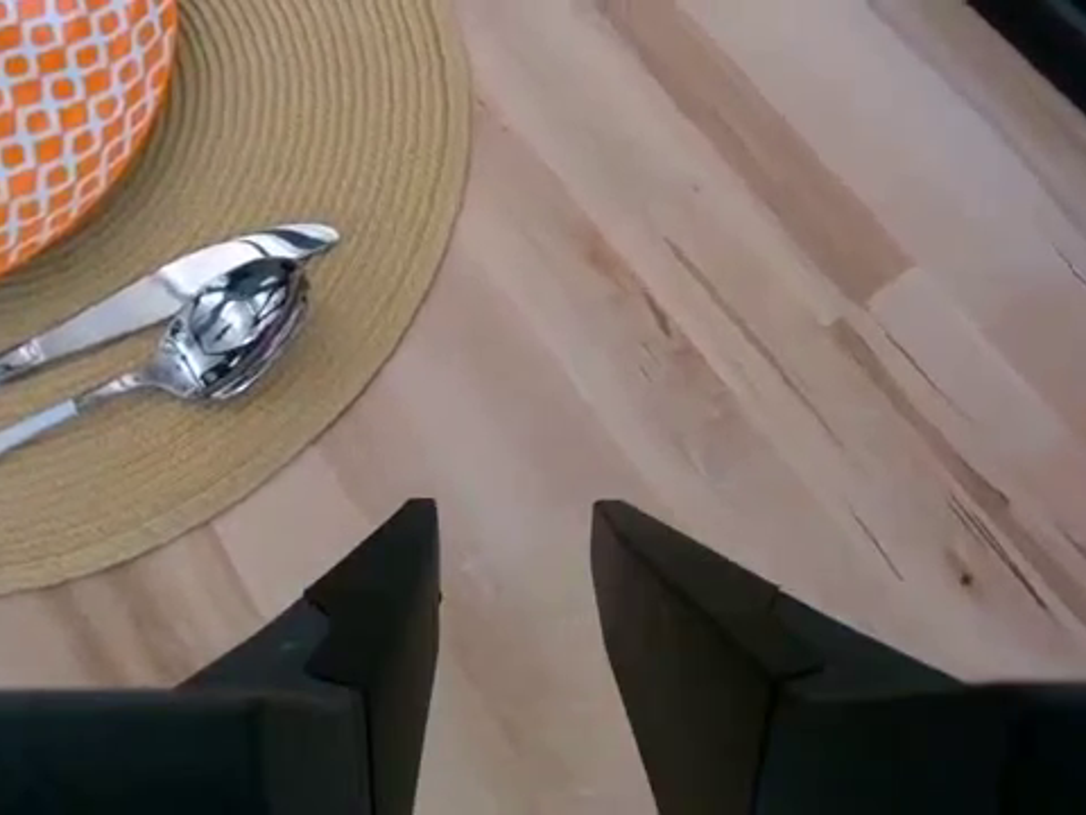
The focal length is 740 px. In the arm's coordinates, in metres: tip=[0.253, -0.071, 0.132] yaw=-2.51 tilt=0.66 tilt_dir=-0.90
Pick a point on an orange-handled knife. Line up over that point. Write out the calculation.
Orange-handled knife: at (73, 340)
Going straight down, the gripper lands at: (499, 592)
Offset right in the image ≈ -0.149 m
Offset up in the image ≈ 0.086 m
Image right, in the arm's axes = (cos(yaw), sin(yaw)) = (cos(-2.51), sin(-2.51)) = (-0.807, -0.590)
Image up, in the arm's axes = (-sin(yaw), cos(yaw)) = (0.590, -0.807)
Move = offset right × image right + offset up × image up = -0.149 × (-0.807, -0.590) + 0.086 × (0.590, -0.807) = (0.171, 0.019) m
New position = tip + move = (0.253, -0.071) + (0.171, 0.019) = (0.424, -0.052) m
Length of the move = √(0.171² + 0.019²) = 0.172 m
Lined up before the move (within 0.02 m)? 0.172 ≥ 0.02, so no
